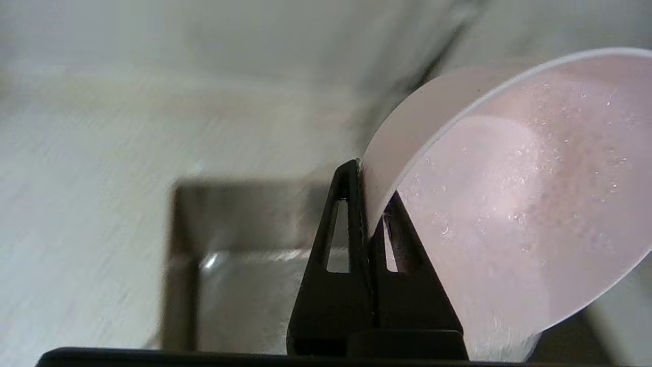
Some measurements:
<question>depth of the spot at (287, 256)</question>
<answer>56.7cm</answer>
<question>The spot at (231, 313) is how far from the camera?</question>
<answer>50.2cm</answer>
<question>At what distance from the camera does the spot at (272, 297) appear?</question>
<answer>52.8cm</answer>
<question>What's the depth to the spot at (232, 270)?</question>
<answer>53.3cm</answer>
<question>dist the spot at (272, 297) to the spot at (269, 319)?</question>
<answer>3.3cm</answer>
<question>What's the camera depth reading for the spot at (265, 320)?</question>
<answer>50.9cm</answer>
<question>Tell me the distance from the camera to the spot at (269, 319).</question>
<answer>51.0cm</answer>
